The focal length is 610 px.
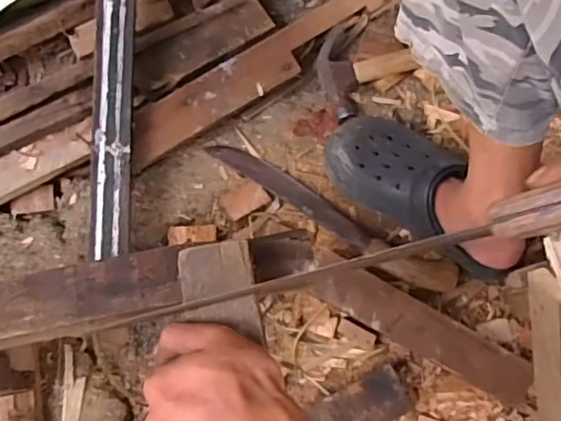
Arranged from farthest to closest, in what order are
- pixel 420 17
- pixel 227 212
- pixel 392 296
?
pixel 227 212
pixel 392 296
pixel 420 17

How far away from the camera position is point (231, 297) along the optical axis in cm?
41.5

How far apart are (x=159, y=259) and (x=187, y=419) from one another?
0.128 metres

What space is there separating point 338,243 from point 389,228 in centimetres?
7.2

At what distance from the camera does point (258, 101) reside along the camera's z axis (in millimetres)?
828

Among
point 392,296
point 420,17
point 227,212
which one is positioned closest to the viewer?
point 420,17

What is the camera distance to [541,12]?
43.7cm

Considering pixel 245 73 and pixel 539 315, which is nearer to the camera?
pixel 539 315

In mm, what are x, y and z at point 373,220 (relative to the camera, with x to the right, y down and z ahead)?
(122, 13, 796)

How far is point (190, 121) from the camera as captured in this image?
0.785 m

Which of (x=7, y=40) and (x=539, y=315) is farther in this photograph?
(x=7, y=40)

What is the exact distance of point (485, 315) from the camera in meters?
0.754

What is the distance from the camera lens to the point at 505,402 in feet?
2.407

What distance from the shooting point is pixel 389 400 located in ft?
2.352

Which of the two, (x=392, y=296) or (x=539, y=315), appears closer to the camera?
(x=539, y=315)

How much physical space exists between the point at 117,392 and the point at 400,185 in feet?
1.425

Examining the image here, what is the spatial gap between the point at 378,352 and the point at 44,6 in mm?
615

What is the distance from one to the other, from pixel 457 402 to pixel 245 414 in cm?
47.3

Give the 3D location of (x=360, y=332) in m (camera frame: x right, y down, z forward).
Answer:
(0.100, 0.151, 0.753)

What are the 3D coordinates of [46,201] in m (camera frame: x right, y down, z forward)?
(-0.314, -0.012, 0.825)

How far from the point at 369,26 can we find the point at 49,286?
0.576 m

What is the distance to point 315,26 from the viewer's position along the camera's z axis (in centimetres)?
80.6

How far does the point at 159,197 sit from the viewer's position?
80.8cm
